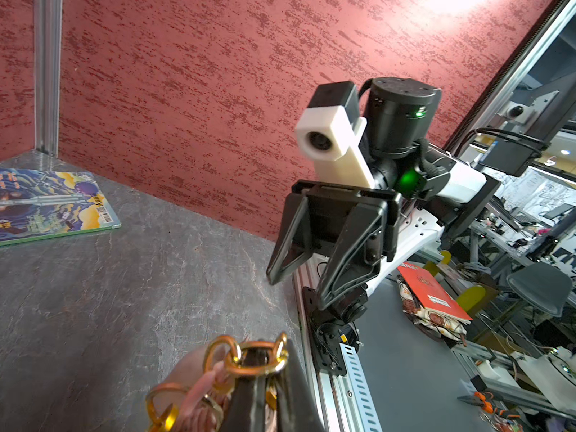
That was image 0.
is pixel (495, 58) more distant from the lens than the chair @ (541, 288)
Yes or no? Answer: No.
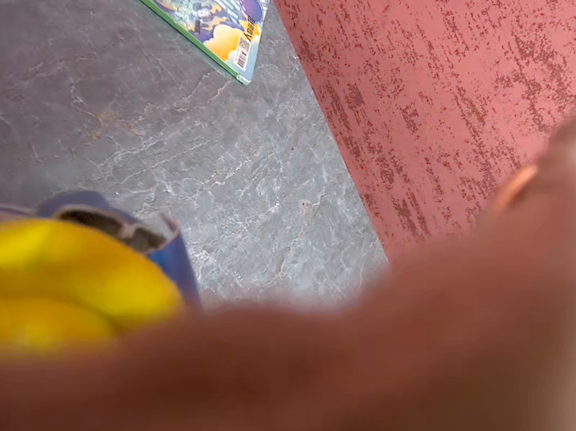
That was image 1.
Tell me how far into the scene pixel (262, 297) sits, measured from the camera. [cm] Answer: 38.9
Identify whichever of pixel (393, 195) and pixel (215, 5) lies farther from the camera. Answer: pixel (393, 195)
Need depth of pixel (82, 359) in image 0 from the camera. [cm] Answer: 30.4
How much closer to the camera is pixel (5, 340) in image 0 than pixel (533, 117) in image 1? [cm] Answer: 19.9
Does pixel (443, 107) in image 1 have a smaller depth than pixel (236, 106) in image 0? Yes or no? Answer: Yes.
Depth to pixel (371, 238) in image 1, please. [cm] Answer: 58.0
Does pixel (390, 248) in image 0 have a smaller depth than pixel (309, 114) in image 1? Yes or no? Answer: Yes.
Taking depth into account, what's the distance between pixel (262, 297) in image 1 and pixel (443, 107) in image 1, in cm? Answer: 38.3
